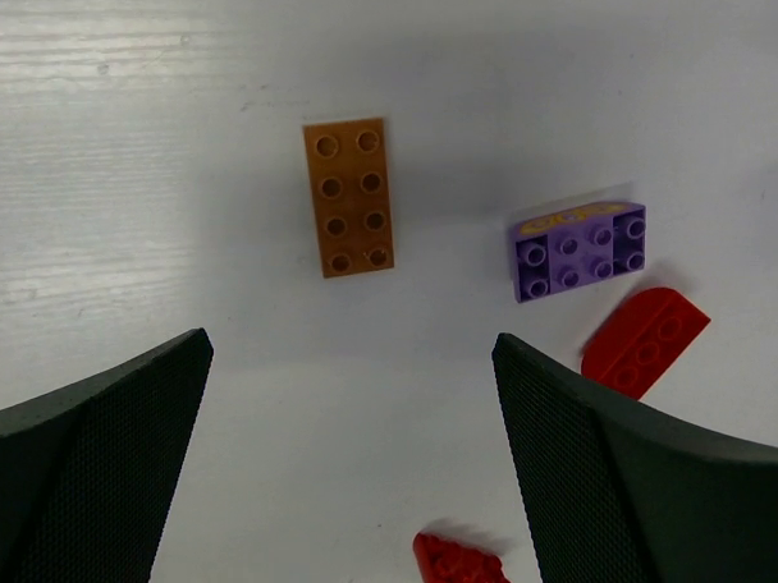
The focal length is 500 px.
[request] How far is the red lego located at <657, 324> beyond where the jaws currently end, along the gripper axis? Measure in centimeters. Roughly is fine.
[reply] around 6 cm
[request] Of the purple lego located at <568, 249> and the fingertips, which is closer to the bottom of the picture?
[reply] the fingertips
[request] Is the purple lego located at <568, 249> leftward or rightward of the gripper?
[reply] right
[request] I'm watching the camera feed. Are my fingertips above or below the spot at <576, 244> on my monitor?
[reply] below
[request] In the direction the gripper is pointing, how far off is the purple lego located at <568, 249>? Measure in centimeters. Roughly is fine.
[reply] around 7 cm
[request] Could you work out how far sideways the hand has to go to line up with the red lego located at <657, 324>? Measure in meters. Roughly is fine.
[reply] right 0.14 m
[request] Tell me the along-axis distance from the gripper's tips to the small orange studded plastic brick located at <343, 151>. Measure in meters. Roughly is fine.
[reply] around 0.08 m
